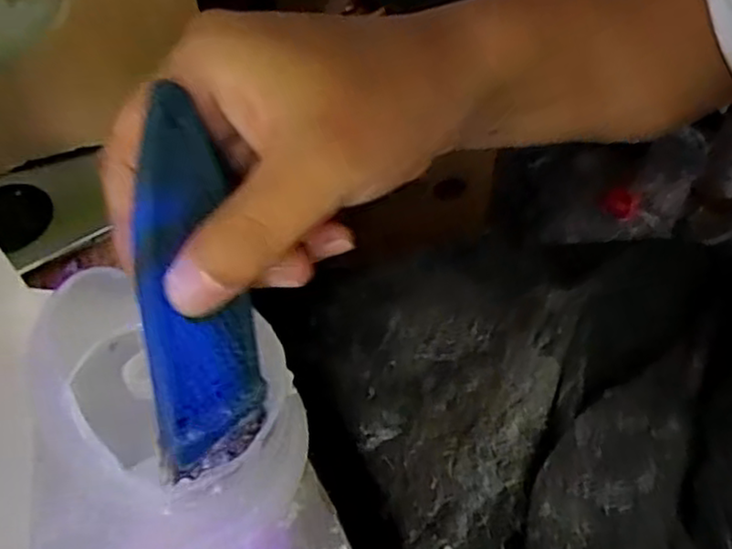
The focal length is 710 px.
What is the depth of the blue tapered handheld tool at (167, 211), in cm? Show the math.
Edge pixels: (159, 81), (216, 466)
Physical size parallel to the image plane ≈ 12.4 cm
Size in the image = √((216 - 159)² + (466 - 81)²) = 389 px
Distance = focal length × physical size / size in the image = 710 × 12.4 / 389 = 22.6 cm
